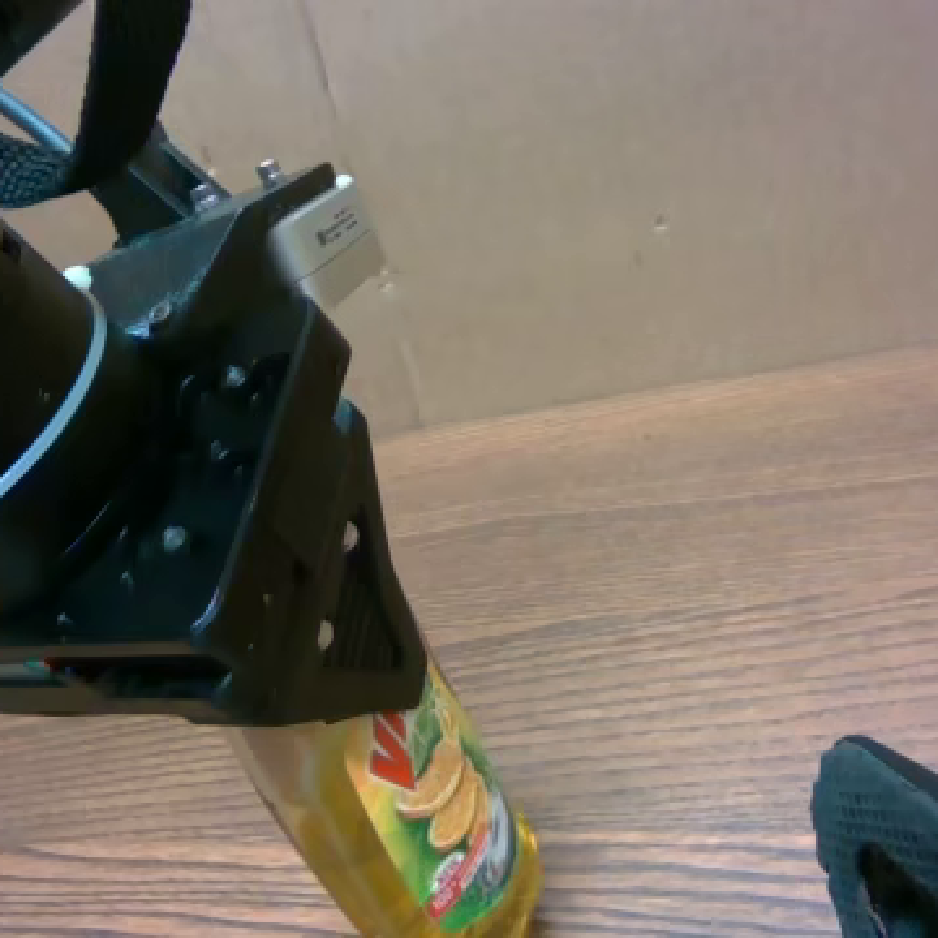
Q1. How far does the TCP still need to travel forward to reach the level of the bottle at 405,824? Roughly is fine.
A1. Around 8 cm to go.

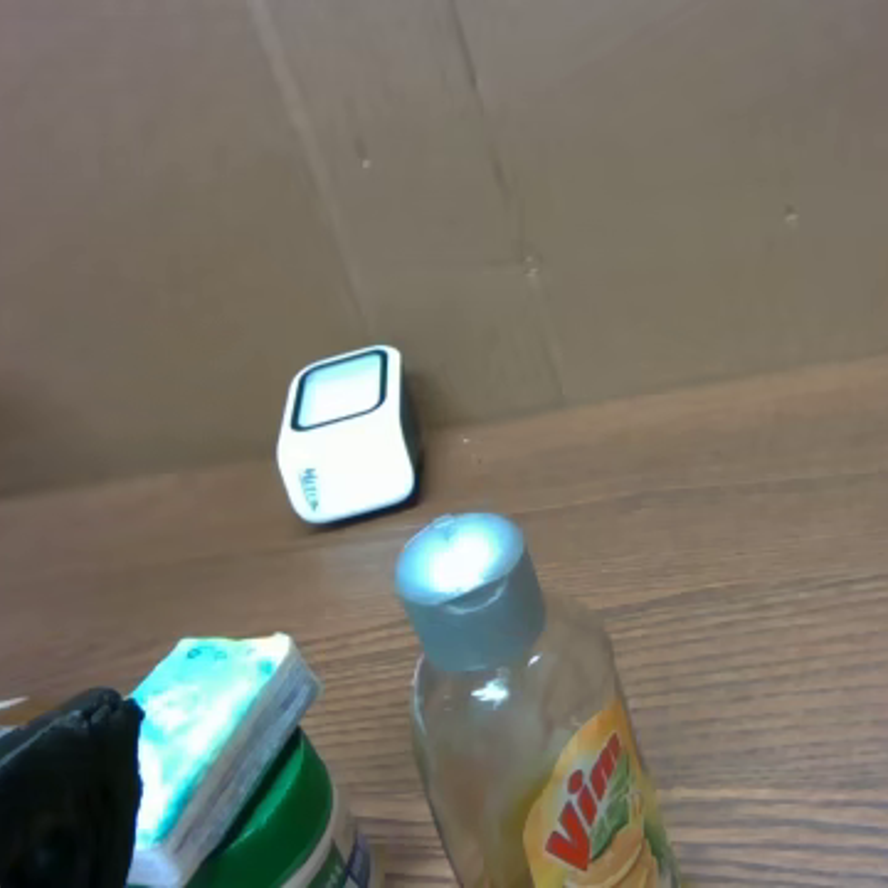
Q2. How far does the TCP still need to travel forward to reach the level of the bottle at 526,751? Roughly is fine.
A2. Around 7 cm to go.

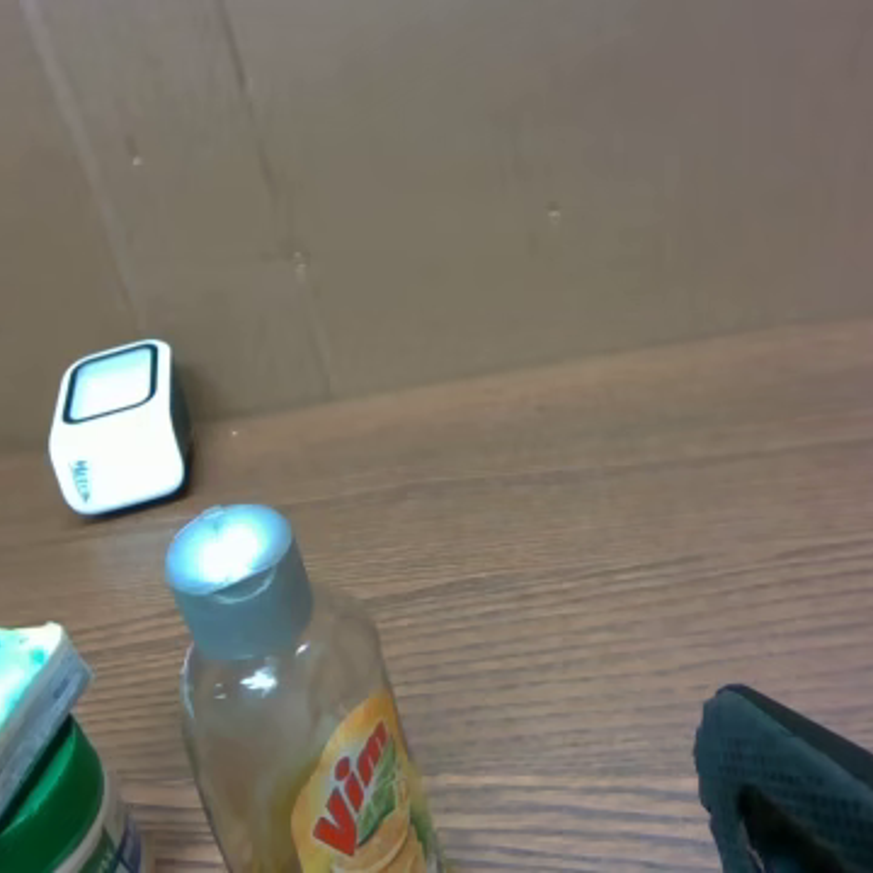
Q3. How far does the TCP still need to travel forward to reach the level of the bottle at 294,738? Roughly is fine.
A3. Around 7 cm to go.

